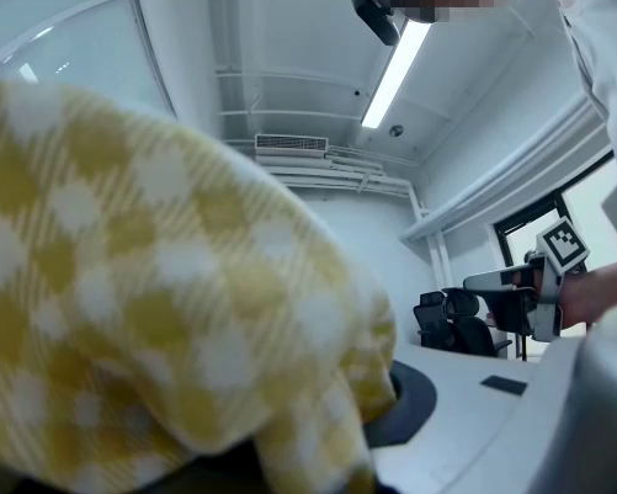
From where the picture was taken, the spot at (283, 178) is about 2.46 metres away.
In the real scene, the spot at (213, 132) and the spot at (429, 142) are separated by 3.21 metres, point to point.
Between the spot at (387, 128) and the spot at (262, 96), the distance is 1.84 metres.
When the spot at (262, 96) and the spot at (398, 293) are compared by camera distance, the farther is the spot at (398, 293).
